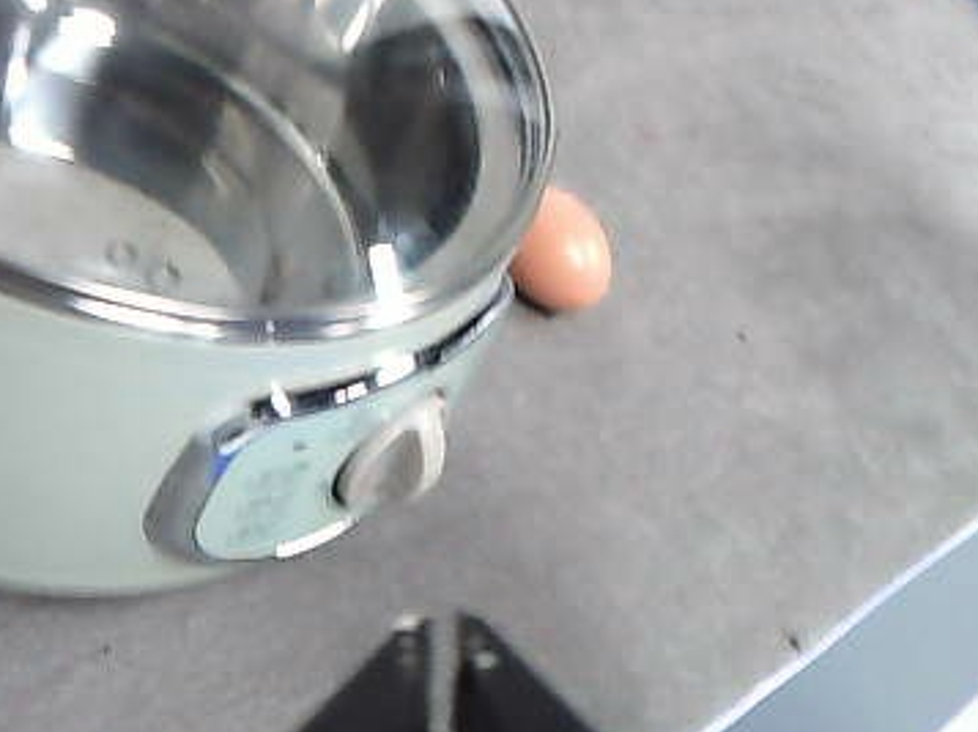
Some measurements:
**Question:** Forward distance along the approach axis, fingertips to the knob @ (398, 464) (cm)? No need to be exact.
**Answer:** 19 centimeters

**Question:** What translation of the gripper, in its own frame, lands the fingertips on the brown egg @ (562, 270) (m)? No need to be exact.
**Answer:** right by 0.05 meters; down by 0.06 meters; forward by 0.40 meters

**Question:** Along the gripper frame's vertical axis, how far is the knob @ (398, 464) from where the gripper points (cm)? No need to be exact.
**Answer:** down by 6 centimeters

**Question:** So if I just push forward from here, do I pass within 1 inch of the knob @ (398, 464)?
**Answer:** no

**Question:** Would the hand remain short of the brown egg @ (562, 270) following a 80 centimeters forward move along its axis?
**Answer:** no

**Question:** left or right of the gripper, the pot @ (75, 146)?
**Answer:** left

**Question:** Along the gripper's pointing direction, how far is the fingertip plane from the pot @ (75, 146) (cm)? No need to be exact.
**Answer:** 34 centimeters

